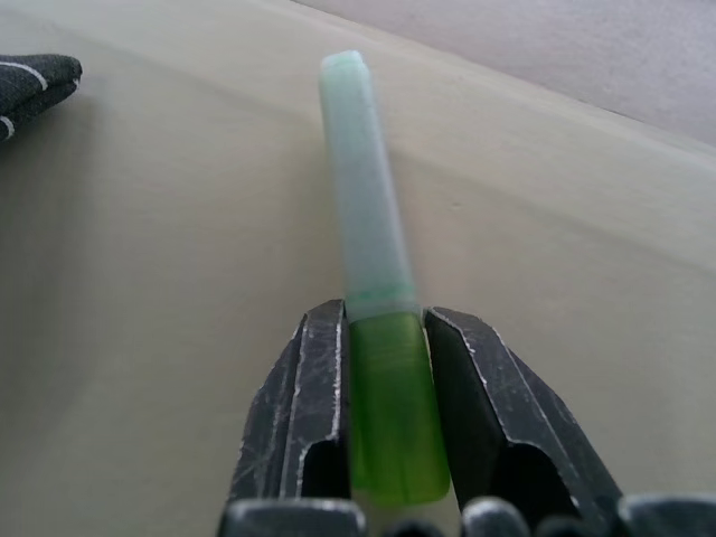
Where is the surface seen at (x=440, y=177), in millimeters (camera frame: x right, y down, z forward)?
(25, -26, 125)

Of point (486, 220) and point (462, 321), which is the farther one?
point (486, 220)

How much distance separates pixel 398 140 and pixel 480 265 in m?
0.044

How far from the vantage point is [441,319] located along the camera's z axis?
0.087 metres

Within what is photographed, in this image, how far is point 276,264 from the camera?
0.111 m

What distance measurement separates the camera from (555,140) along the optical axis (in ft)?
0.446

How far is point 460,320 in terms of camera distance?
86mm

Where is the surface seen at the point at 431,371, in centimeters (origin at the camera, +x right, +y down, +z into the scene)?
(1.5, 2.0, 8.7)

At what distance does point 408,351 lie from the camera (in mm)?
86

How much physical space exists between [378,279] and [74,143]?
0.099 m

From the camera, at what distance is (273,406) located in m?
0.062

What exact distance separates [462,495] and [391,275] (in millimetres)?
43

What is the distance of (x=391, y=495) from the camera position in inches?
3.18

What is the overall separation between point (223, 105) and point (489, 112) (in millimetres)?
82

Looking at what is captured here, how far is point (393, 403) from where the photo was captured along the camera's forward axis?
8.3 centimetres

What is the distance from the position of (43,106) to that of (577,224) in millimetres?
151

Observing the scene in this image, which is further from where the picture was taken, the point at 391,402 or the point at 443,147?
the point at 443,147

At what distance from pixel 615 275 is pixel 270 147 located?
4.01 inches

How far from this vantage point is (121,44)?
14.1 cm

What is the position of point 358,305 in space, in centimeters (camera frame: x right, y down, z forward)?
(0.1, 0.8, 9.2)
